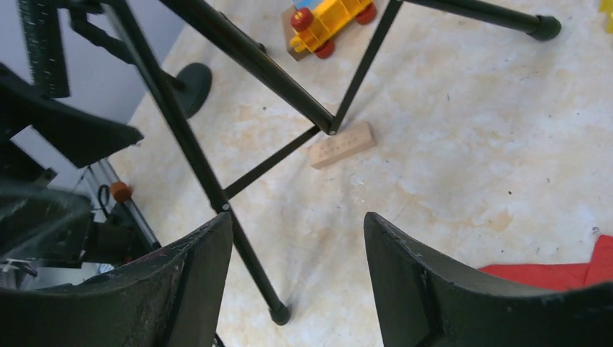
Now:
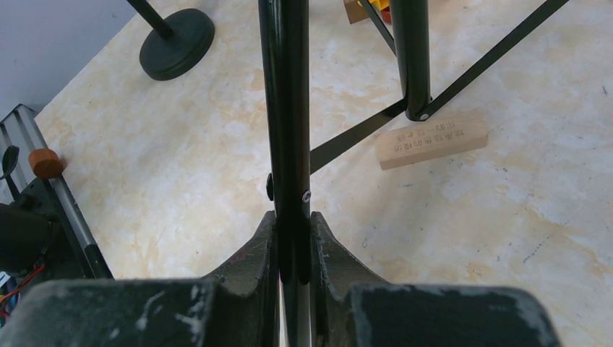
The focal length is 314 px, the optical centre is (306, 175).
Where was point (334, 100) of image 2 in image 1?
[289, 123]
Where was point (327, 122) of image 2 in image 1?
[284, 140]
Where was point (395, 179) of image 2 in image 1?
[324, 176]
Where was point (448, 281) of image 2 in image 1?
[352, 239]
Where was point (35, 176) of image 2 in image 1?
[115, 201]
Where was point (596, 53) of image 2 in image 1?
[446, 68]
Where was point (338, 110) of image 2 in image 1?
[291, 131]
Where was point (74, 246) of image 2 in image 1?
[145, 244]
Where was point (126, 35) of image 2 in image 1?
hidden
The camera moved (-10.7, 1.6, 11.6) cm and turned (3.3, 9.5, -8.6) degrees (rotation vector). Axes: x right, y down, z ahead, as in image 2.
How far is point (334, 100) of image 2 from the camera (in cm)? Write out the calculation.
In image 1: (289, 123)
Lens distortion: small
With the camera's turn undone = (289, 123) rotated by (-3.3, -9.5, 8.6) degrees = (243, 135)
Disparity in x = 243 - 334 = -91 px
Pixels from centre = 243 - 306 = -63 px
Depth = (focal length · move right - pixels from centre · move ahead) / disparity = (314 · (-10.7) - (-63) · 11.6) / (-91) = (-3359.8 - (-730.8)) / (-91) = -2629 / (-91) = 28.9 cm
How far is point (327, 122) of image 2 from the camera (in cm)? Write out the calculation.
In image 1: (284, 140)
Lens distortion: small
With the camera's turn undone = (284, 140) rotated by (-3.3, -9.5, 8.6) degrees = (235, 151)
Disparity in x = 235 - 327 = -92 px
Pixels from centre = 235 - 306 = -71 px
Depth = (focal length · move right - pixels from centre · move ahead) / disparity = (314 · (-10.7) - (-71) · 11.6) / (-92) = (-3359.8 - (-823.6)) / (-92) = -2536.2 / (-92) = 27.6 cm
